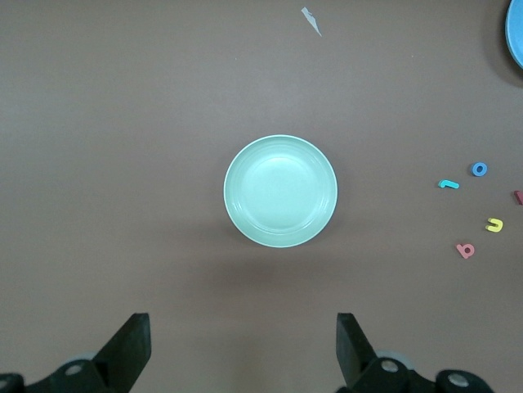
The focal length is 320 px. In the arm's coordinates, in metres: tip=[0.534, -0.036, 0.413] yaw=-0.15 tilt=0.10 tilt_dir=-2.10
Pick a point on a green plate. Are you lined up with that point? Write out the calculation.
Green plate: at (281, 190)
Spot straight below the gripper: (266, 193)
Offset right in the image ≈ 0.027 m
Offset up in the image ≈ 0.005 m
Image right, in the arm's axes = (cos(yaw), sin(yaw)) = (cos(-0.15), sin(-0.15)) = (0.989, -0.149)
Image up, in the arm's axes = (-sin(yaw), cos(yaw)) = (0.149, 0.989)
Move = offset right × image right + offset up × image up = 0.027 × (0.989, -0.149) + 0.005 × (0.149, 0.989) = (0.027, 0.001) m
Goal = tip + move = (0.534, -0.036) + (0.027, 0.001) = (0.561, -0.035) m
Distance to move = √(0.027² + 0.001²) = 0.027 m
Lined up (within 0.02 m)? 0.027 ≥ 0.02, so no
